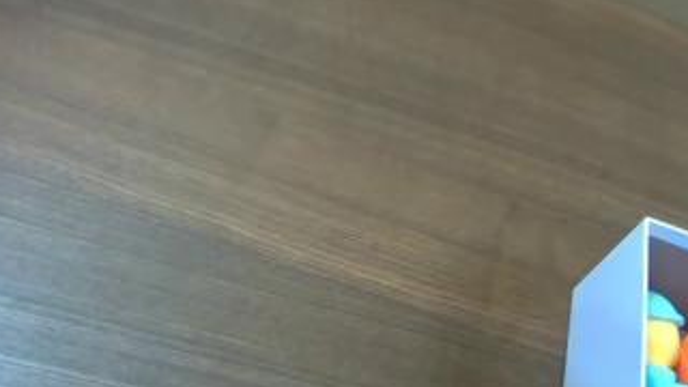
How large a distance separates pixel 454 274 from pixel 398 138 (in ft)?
0.35

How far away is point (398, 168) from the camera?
1.524 feet

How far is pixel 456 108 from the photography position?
507 mm

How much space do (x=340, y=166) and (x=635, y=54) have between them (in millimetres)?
310

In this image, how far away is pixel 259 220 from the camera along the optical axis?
422 mm

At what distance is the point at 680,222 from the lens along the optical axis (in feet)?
1.60

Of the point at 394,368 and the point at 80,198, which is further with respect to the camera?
the point at 80,198

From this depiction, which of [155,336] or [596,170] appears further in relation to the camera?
[596,170]

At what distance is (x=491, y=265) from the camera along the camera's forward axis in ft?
1.42

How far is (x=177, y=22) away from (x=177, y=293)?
20.4 cm

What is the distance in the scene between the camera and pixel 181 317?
1.251 ft

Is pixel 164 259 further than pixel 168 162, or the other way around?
pixel 168 162

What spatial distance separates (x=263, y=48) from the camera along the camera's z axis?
1.648 ft

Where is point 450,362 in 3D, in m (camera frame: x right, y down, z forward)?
(0.061, 0.096, 0.392)

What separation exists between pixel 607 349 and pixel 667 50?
365mm

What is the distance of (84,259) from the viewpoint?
0.39m

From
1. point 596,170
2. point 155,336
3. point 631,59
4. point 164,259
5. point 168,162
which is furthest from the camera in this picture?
point 631,59

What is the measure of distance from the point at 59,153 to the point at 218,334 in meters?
0.14

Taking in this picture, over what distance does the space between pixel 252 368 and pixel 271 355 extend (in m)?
0.01

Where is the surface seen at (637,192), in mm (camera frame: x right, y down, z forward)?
(220, -1, 495)

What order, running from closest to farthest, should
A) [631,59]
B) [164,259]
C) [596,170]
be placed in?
[164,259] → [596,170] → [631,59]

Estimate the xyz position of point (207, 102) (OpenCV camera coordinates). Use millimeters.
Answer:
(-84, -58, 466)

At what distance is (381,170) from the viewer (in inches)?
18.13
